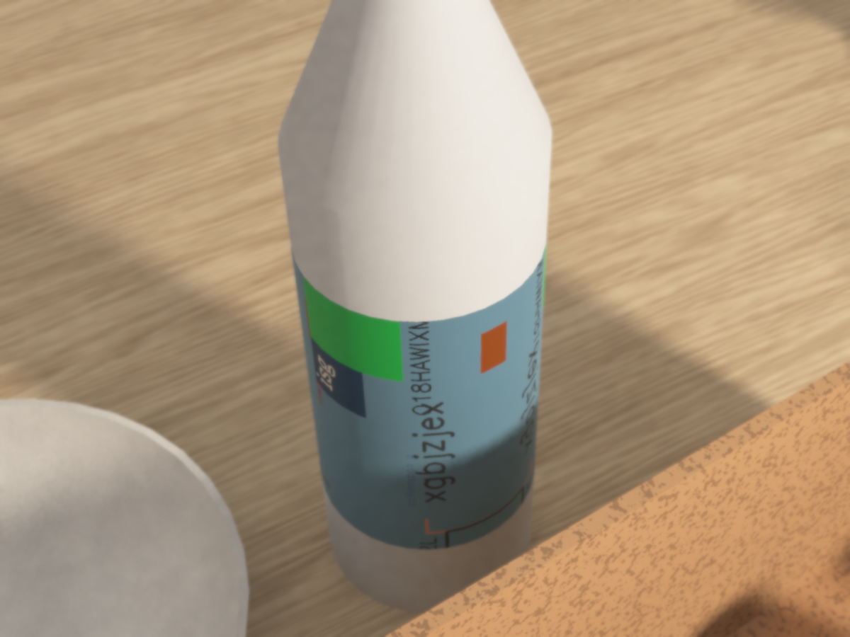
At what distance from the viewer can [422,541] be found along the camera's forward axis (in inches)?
17.52

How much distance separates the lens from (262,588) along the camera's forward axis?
1.595ft

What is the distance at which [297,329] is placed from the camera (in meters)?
0.577

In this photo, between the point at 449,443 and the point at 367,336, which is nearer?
the point at 367,336

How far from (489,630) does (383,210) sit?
0.115 meters

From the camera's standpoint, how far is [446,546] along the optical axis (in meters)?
0.448

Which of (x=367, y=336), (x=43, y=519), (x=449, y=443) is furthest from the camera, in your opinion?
(x=43, y=519)

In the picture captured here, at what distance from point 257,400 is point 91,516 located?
87 millimetres

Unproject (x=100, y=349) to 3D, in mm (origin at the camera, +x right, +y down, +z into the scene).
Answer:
(-139, 13, 572)

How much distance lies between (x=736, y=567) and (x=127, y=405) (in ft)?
0.842

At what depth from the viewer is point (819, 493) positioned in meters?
0.431

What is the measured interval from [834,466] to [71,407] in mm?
269

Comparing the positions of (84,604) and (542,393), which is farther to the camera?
(542,393)

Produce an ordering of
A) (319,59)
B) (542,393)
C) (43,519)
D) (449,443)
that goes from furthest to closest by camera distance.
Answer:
(542,393), (43,519), (449,443), (319,59)

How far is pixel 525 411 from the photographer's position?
1.394 ft

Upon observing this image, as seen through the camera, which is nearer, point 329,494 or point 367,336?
point 367,336

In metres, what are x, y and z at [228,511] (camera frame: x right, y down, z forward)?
(-0.067, 0.066, 0.457)

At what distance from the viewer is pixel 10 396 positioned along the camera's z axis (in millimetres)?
555

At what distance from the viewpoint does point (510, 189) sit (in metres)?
0.349

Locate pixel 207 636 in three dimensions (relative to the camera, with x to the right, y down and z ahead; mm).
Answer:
(-73, 107, 446)

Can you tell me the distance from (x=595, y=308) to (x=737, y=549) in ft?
0.592

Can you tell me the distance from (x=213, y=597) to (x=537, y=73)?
360mm

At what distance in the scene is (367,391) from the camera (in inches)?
15.58
